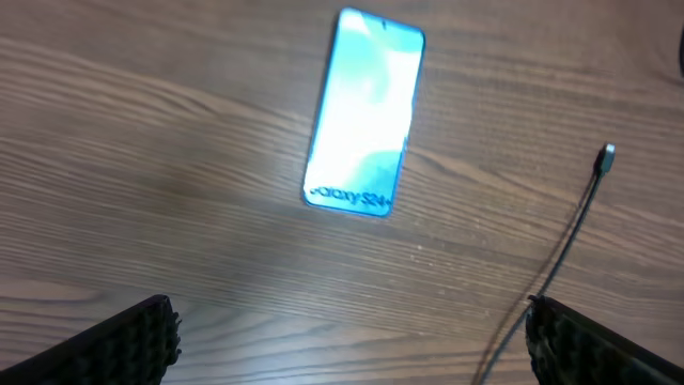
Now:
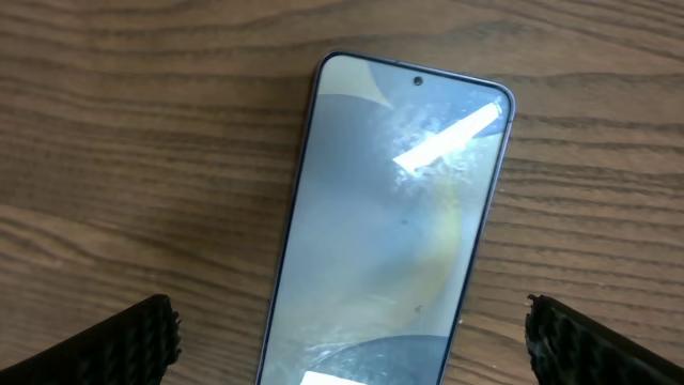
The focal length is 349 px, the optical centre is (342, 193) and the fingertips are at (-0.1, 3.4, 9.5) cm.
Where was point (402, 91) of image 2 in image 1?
[378, 30]
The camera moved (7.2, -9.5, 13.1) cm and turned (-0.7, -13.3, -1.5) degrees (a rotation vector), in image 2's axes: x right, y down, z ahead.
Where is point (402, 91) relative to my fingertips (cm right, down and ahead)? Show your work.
Match in image 1: (378, 30)
Lens distortion: small
Corrected for the turn = (378, 30) rotated by (0.7, 13.3, 1.5) degrees = (469, 18)
Disparity in y = 18 - 91 = -73 px
Pixels from centre = 18 - 193 = -175 px
Depth = (focal length * move down - pixels from centre * move ahead) / disparity = (349 * (-9.5) - (-175) * 13.1) / (-73) = (-3315.5 - (-2292.5)) / (-73) = -1023 / (-73) = 14.0 cm
Right of the camera = (x - centre x) * depth / focal length = (402 - 342) * 14.0 / 349 = 2.4 cm
Down from the camera = (y - centre y) * depth / focal length = (91 - 193) * 14.0 / 349 = -4.1 cm
From the fingertips = (right, down, depth) - fingertips = (2.4, -4.1, 14.0) - (-0.1, 3.4, 9.5) = (2.5, -7.5, 4.5) cm
Between the fingers? no
